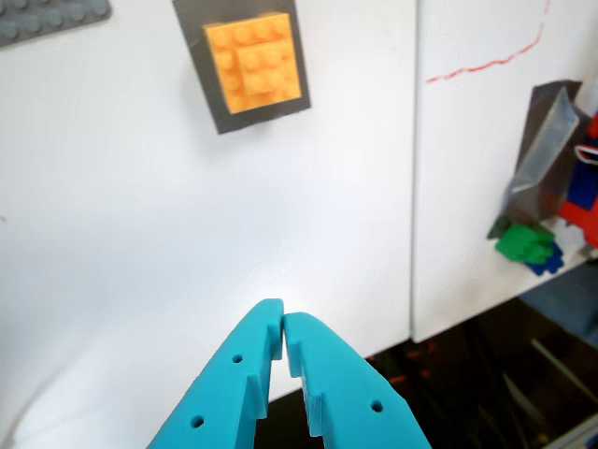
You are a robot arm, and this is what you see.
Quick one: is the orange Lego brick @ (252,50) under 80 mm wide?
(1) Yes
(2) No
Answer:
1
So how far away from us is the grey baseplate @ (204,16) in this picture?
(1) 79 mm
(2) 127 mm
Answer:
2
